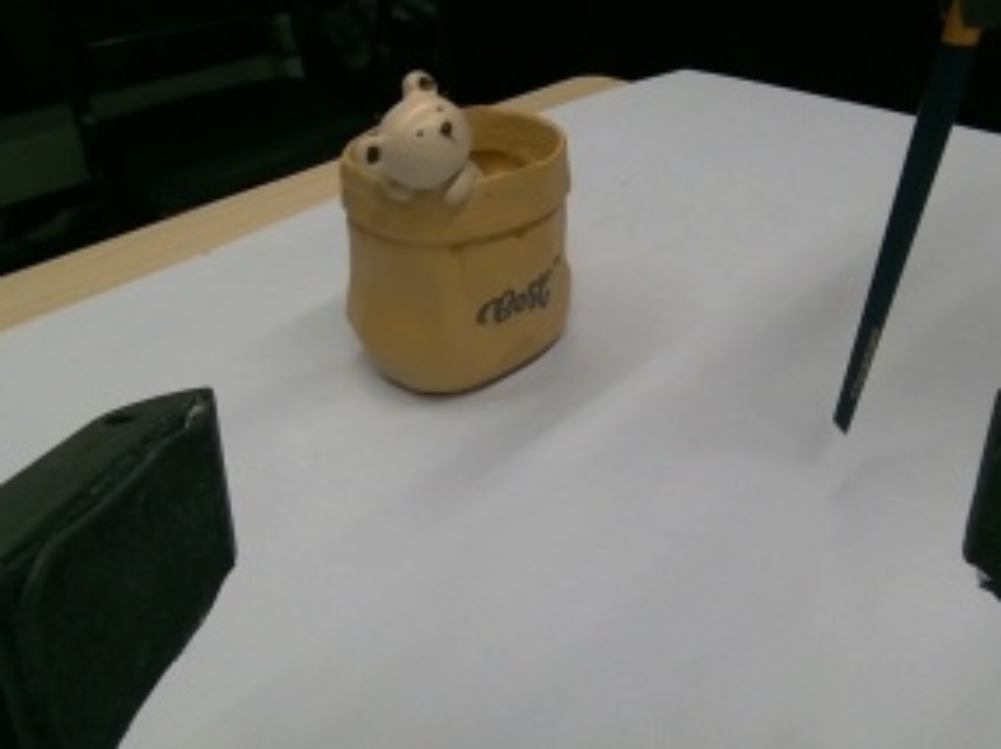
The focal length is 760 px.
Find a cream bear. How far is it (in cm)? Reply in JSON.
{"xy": [414, 148], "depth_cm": 21.2}
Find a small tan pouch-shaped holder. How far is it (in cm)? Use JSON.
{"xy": [460, 274], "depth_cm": 24.4}
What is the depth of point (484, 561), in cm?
21.6
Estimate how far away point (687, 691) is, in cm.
18.3
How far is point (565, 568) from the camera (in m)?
0.213
